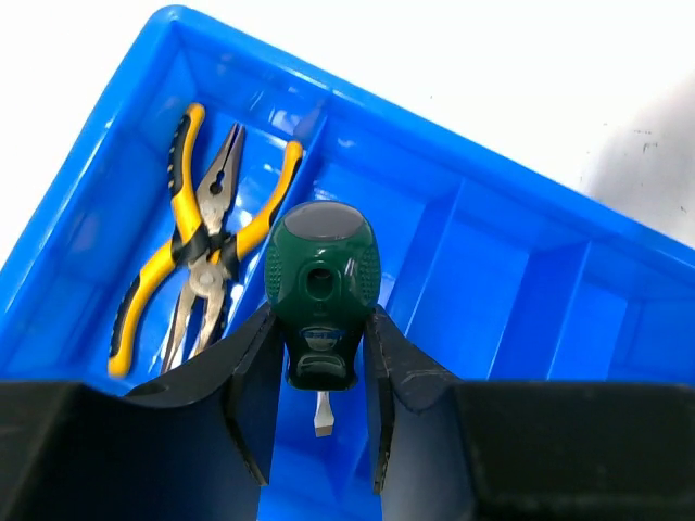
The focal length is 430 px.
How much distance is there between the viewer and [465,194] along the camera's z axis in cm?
24.7

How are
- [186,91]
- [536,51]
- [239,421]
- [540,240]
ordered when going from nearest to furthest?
[239,421], [186,91], [540,240], [536,51]

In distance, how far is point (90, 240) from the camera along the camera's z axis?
20.5 centimetres

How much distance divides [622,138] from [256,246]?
0.941ft

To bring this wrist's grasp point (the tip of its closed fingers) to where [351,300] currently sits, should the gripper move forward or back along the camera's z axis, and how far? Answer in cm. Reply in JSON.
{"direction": "back", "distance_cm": 3.0}

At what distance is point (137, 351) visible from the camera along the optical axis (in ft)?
0.81

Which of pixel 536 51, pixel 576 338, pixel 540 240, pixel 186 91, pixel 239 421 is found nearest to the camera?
pixel 239 421

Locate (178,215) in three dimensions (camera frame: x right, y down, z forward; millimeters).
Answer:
(-90, -28, 238)

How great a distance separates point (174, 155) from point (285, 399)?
0.16 meters

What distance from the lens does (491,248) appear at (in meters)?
0.29

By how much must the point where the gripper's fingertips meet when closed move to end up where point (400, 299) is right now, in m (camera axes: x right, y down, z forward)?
(0.041, 0.004, 0.104)

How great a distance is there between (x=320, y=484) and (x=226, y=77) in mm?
219

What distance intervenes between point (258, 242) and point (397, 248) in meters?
0.09

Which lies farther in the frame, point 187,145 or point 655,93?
point 655,93

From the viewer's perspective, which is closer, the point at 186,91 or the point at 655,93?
the point at 186,91

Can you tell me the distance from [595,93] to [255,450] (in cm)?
35.7

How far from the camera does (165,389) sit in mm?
74

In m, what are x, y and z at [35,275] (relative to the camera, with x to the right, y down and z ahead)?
(-0.127, 0.004, 0.177)

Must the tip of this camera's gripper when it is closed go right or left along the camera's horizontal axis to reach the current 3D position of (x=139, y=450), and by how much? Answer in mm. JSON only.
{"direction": "left", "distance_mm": 18}

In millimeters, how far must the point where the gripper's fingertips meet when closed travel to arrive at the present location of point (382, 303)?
130

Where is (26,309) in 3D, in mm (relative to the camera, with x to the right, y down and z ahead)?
(-133, 19, 180)

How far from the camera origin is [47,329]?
200 millimetres

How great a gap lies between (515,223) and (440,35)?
155 millimetres

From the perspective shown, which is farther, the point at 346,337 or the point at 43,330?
the point at 43,330

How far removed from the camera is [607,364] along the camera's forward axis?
293mm

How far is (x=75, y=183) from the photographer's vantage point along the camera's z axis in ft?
0.60

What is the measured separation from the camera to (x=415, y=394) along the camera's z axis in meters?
0.07
